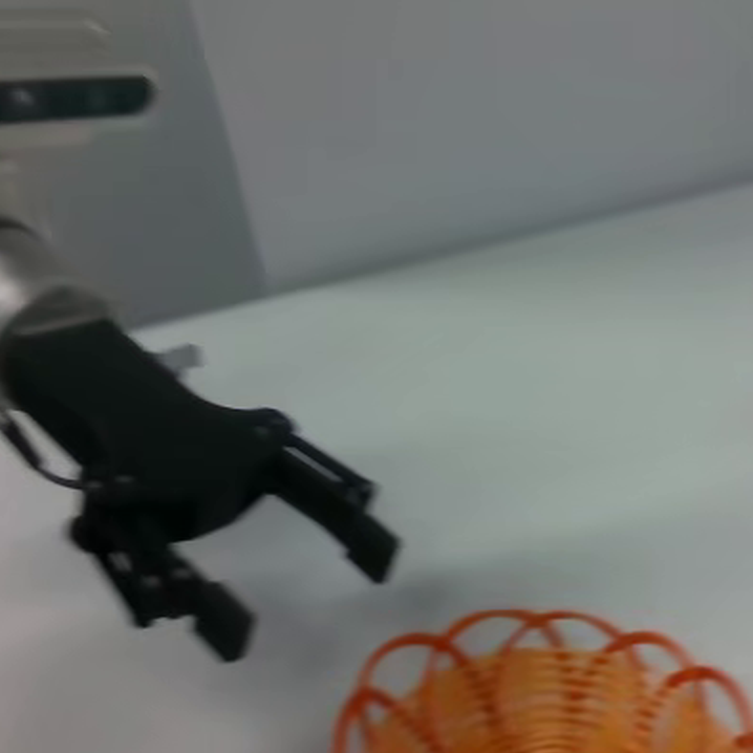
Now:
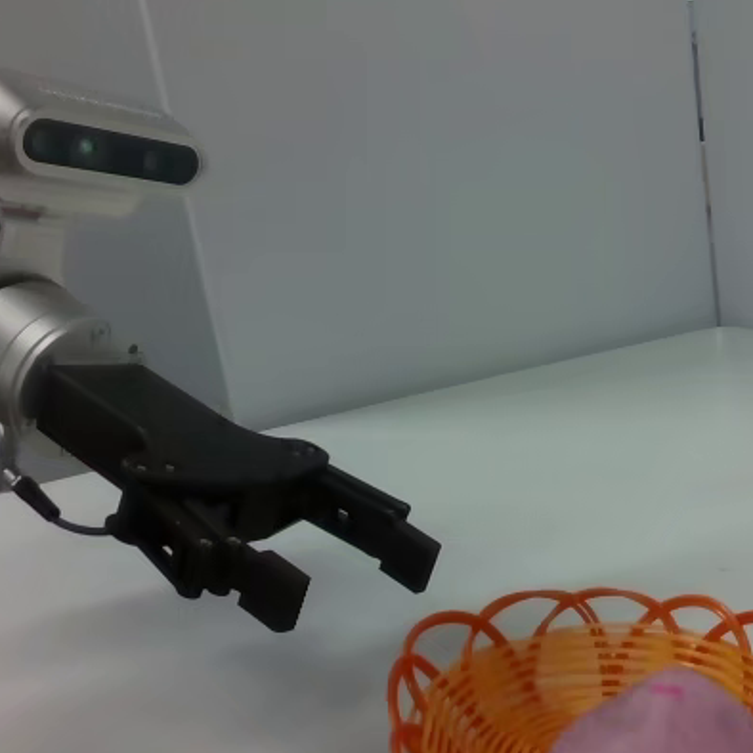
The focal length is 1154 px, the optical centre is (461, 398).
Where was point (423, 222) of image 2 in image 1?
[463, 67]
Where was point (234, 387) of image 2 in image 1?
[264, 239]
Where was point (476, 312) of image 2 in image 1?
[520, 164]
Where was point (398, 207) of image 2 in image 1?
[435, 51]
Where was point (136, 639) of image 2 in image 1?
hidden
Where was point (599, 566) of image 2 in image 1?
[598, 519]
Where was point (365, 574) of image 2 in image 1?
hidden
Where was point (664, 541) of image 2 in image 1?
[670, 490]
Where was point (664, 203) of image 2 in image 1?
[732, 37]
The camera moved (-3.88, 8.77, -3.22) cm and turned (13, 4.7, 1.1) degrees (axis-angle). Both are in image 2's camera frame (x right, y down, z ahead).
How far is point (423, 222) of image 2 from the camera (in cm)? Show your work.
Same point in image 1: (463, 67)
Lens distortion: small
With the camera's turn undone = (463, 67) rotated by (-13, -4.7, -1.1) degrees = (366, 338)
Shift in y = 338 - 222 = 116 px
Pixels from centre = 338 - 398 = -60 px
Depth = (focal length · move down - pixels from centre · move ahead) / shift = (1154 · 8.77 - (-60) · (-3.22)) / 116 = (10120.58 - 193.2) / 116 = 9927.38 / 116 = 85.6 cm
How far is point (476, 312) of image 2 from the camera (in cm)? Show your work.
Same point in image 1: (520, 164)
Lens distortion: small
With the camera's turn undone = (520, 164) rotated by (-13, -4.7, -1.1) degrees = (423, 429)
Shift in y = 429 - 312 = 117 px
Pixels from centre = 429 - 398 = 31 px
Depth = (focal length · move down - pixels from centre · move ahead) / shift = (1154 · 8.77 - 31 · (-3.22)) / 117 = (10120.58 - (-99.82)) / 117 = 10220.4 / 117 = 87.4 cm
